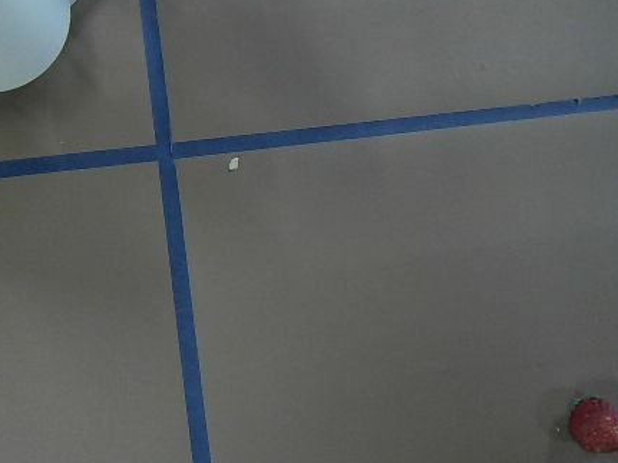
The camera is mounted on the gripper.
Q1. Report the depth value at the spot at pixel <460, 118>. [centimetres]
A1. ~41.7 cm

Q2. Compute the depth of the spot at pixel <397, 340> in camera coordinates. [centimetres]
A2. ~39.7 cm

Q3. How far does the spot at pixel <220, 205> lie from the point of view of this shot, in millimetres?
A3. ~391 mm

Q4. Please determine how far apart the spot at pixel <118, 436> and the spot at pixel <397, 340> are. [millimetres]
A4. ~166 mm

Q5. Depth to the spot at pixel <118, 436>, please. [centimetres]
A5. ~37.1 cm

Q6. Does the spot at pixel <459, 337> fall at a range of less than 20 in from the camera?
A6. yes

